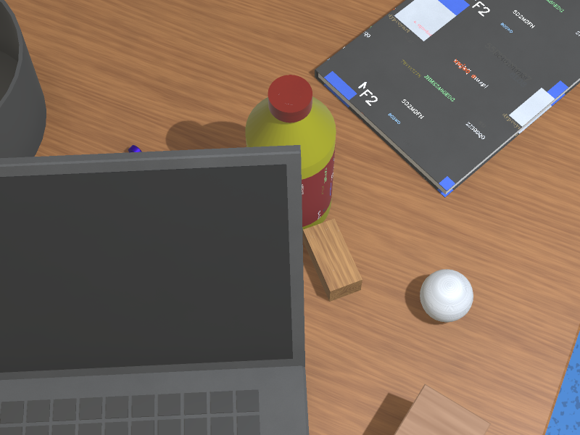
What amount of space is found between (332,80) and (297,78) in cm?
17.7

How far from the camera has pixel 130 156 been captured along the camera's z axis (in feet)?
2.09

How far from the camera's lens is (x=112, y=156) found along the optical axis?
0.64 m

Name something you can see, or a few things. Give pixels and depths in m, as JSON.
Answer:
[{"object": "block", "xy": [332, 259], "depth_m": 0.802}]

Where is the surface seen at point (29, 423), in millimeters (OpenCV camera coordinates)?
(-188, 149, 758)

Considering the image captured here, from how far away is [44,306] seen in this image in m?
0.72

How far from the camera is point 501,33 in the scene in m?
0.90

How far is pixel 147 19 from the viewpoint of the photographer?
36.46 inches

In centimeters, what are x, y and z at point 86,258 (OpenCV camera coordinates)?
(-13.4, 2.7, 69.0)

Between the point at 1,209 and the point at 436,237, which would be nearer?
the point at 1,209

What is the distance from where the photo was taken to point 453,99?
874mm

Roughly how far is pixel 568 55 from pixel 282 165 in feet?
1.19

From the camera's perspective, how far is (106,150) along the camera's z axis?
869mm

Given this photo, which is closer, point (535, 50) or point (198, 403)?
point (198, 403)

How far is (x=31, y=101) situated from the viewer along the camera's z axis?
83.0 centimetres

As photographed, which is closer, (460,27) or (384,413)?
(384,413)

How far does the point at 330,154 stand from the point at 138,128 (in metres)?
0.20

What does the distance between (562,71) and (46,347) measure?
1.568 feet
